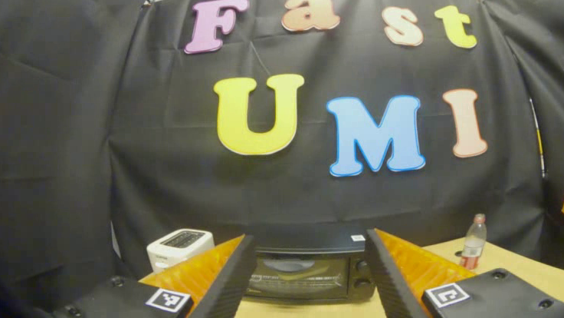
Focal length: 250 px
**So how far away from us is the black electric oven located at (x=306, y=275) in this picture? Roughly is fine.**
approximately 528mm

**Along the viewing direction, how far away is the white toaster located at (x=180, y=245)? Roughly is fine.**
approximately 609mm

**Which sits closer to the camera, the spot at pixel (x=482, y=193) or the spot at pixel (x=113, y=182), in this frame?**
the spot at pixel (x=482, y=193)

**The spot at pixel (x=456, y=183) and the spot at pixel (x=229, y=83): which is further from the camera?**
the spot at pixel (x=229, y=83)

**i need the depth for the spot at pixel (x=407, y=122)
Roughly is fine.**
approximately 812mm

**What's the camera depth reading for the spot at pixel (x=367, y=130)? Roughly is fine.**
approximately 833mm

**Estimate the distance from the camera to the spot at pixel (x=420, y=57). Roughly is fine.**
approximately 828mm

